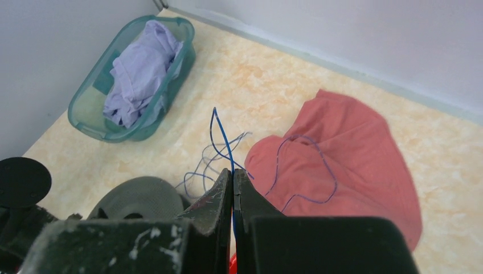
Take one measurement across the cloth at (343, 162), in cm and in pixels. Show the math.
Actual span ≈ 27.0 cm
Edges: (261, 140), (412, 182)
Span in pixels = sqrt((412 - 261)^2 + (182 - 140)^2) = 157 px
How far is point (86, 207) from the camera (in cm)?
57.6
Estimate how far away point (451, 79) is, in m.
0.435
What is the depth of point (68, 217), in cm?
55.4
